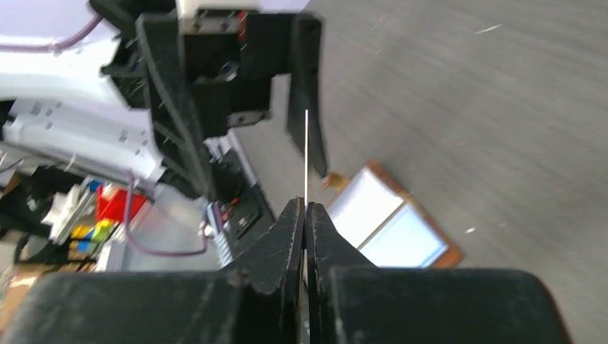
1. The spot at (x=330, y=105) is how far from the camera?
Depth: 56.5 cm.
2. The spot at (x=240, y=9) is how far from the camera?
Depth: 25.5 cm.
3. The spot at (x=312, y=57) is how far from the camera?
Depth: 27.3 cm.
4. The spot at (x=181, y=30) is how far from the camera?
Depth: 23.3 cm.
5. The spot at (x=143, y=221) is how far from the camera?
Depth: 90.9 cm.
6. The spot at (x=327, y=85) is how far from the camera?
Depth: 59.0 cm.
